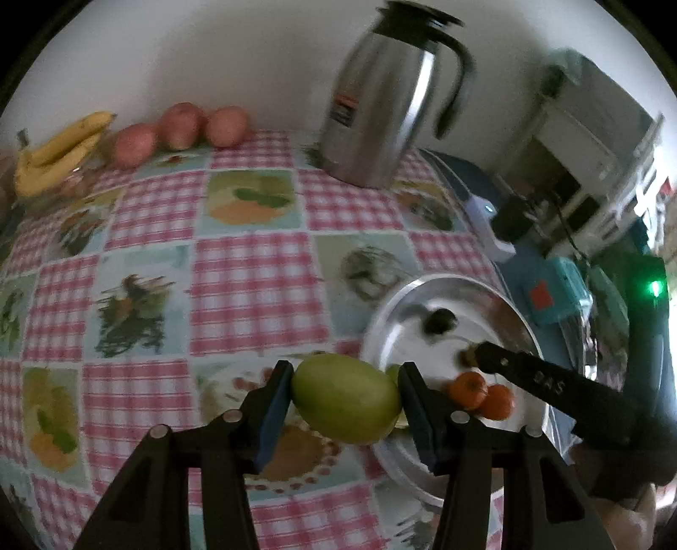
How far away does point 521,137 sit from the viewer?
1.404 feet

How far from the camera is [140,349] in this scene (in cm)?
17.0

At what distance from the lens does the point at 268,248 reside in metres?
0.250

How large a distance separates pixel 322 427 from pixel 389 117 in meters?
0.316

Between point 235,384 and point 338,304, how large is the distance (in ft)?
0.381

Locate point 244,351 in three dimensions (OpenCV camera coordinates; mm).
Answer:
(-80, 43, 198)

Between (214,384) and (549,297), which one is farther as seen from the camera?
(549,297)

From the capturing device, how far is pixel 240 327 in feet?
0.676

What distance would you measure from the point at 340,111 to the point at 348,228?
0.154m

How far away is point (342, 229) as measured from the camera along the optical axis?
0.935ft

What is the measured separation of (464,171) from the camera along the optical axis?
0.472 m

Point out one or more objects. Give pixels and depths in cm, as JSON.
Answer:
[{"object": "green fruit", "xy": [347, 398], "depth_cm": 9.1}]

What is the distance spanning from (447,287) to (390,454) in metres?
0.174

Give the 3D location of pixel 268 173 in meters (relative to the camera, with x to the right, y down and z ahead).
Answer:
(-0.098, -0.163, 0.303)

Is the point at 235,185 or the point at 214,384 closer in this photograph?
the point at 214,384

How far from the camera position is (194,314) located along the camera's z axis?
19.9cm

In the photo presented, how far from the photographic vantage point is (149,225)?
0.731 ft

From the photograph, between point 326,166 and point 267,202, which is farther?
point 326,166
